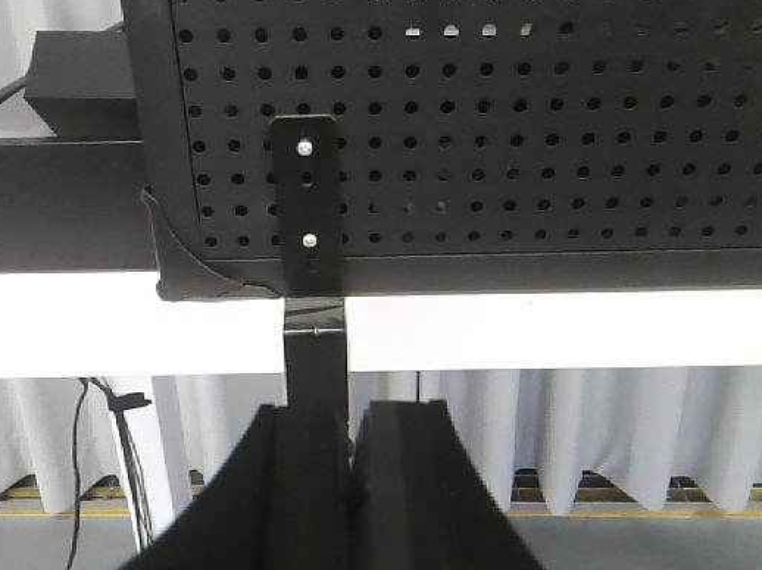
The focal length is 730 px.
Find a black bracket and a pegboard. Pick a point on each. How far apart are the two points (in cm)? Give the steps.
Black bracket: pixel (303, 141), depth: about 32.9 cm
Pegboard: pixel (533, 100), depth: about 32.2 cm
Gap across the image: about 10.3 cm
Depth gap = 32.9 - 32.2 = 0.7 cm
Straight-line distance = sqrt(gap across the image^2 + depth gap^2) = sqrt(10.3^2 + 0.7^2) = 10.3 cm
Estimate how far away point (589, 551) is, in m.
1.295
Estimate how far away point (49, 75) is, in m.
0.371
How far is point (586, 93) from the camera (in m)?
0.320
